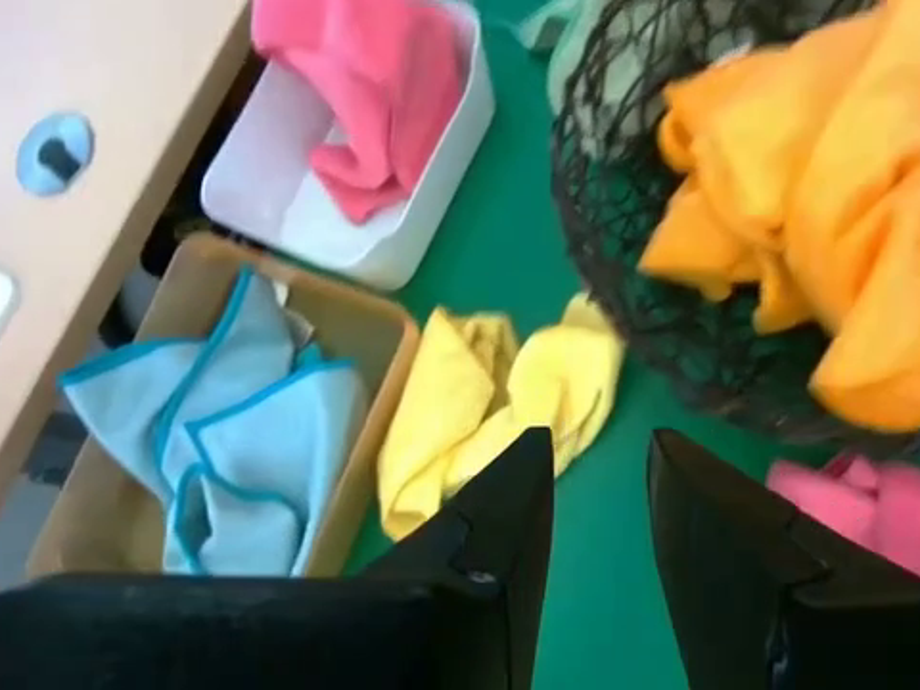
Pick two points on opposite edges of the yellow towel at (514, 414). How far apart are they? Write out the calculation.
Actual span ≈ 13.8 cm
Endpoints: (391, 426), (611, 405)
Apparent span = √((611 - 391)² + (426 - 405)²) = 221 px
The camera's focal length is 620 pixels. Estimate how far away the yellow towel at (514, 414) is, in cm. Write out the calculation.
Distance from the camera = focal length · actual span / apparent span = 620 · 13.8 / 221 = 38.7 cm
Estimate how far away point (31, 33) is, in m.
0.574
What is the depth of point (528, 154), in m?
0.472
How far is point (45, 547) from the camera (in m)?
0.412
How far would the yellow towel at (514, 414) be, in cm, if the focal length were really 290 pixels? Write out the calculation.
Distance from the camera = focal length · actual span / apparent span = 290 · 13.8 / 221 = 18.1 cm
